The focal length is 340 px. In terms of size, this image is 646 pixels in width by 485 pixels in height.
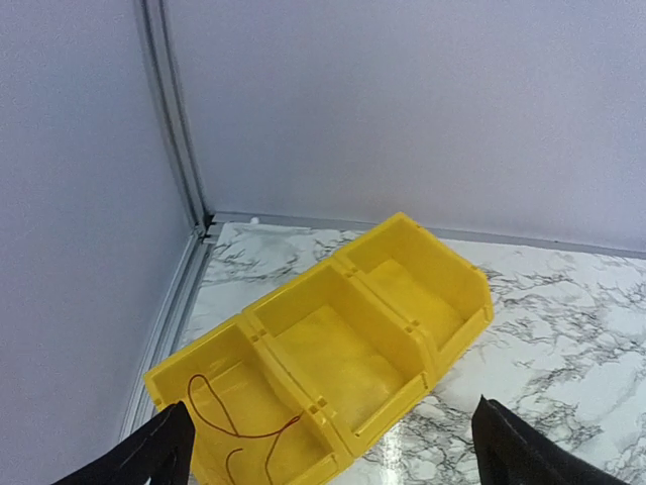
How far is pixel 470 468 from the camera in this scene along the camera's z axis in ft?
0.958

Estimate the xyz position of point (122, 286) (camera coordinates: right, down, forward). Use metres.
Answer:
(-0.253, 0.045, 0.364)

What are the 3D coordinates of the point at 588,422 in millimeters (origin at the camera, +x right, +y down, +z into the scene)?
(333, 222, 310)

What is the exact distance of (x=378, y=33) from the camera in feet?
1.097

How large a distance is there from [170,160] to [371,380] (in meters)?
0.409

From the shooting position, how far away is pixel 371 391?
1.157 ft

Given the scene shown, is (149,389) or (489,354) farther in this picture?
(489,354)

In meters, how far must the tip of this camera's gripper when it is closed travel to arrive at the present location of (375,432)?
0.237

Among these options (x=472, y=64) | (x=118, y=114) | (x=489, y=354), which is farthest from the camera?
(x=489, y=354)

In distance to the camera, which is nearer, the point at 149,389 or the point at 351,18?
the point at 149,389

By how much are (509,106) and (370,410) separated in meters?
0.409

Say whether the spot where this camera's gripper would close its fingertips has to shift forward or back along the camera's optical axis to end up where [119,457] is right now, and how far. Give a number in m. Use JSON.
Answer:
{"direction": "back", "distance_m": 0.034}

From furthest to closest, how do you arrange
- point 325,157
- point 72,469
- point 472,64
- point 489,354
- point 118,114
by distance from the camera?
point 325,157
point 489,354
point 472,64
point 118,114
point 72,469

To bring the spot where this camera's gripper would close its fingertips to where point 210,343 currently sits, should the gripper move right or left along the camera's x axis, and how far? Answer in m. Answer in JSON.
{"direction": "left", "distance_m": 0.117}

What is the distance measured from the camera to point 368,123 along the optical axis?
42.4 centimetres

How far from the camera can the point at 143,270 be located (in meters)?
0.413

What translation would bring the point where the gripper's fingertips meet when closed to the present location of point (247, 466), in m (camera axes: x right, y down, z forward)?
(-0.084, 0.166, 0.198)

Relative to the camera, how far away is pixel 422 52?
0.344 metres

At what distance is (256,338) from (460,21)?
408 mm

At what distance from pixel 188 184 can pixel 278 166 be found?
0.479 ft

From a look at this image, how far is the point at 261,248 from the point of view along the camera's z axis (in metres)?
0.492

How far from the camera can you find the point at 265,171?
49.4 centimetres

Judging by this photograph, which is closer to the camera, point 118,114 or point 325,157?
point 118,114

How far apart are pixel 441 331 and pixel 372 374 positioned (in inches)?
4.15

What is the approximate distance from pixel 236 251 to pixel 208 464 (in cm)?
30.3

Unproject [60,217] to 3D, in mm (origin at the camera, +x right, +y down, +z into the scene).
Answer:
(-252, -30, 250)

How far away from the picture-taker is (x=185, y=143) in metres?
0.448
